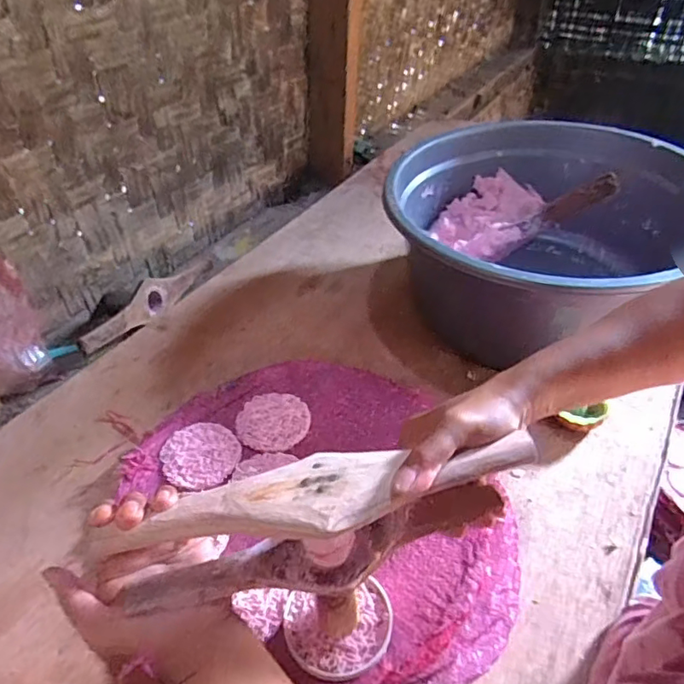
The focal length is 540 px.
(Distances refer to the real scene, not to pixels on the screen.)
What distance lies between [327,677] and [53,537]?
0.294 m

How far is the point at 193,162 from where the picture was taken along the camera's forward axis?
969 millimetres

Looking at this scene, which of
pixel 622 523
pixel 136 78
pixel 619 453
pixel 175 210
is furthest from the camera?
pixel 175 210

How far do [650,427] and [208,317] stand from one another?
578 mm

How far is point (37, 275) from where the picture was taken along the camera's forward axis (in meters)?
0.793

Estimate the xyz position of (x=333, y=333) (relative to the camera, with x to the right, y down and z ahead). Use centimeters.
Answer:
(-1.2, -1.2, 75.7)

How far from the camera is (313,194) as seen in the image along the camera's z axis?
1249 millimetres

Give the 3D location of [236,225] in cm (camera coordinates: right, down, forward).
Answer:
(-21.5, -23.7, 110.8)

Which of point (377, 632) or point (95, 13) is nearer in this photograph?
point (377, 632)

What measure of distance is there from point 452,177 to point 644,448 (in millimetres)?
483

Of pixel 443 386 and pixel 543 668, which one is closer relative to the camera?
pixel 543 668

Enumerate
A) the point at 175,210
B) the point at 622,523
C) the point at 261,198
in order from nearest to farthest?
the point at 622,523 < the point at 175,210 < the point at 261,198

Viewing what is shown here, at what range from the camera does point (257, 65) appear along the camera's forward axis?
1.006 metres

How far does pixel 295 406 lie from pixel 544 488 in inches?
11.06

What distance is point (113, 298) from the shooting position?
91.6 cm

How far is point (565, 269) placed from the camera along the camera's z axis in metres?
0.879

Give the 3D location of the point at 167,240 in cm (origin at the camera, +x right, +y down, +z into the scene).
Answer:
(-31.5, -18.3, 98.2)

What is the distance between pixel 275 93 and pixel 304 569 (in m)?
0.969

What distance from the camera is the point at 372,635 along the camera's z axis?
0.438 m

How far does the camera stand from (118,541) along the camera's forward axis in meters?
0.342

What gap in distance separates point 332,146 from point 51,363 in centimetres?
76.0

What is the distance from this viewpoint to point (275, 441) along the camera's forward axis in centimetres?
59.1

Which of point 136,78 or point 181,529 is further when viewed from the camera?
point 136,78
